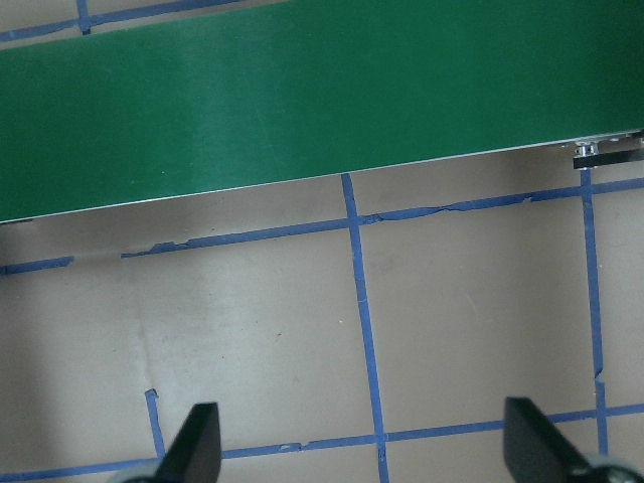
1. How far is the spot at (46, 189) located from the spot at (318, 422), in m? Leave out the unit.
0.363
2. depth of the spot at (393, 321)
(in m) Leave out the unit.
0.502
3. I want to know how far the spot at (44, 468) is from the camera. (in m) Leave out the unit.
0.539
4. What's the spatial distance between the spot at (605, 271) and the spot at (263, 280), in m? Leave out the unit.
0.361
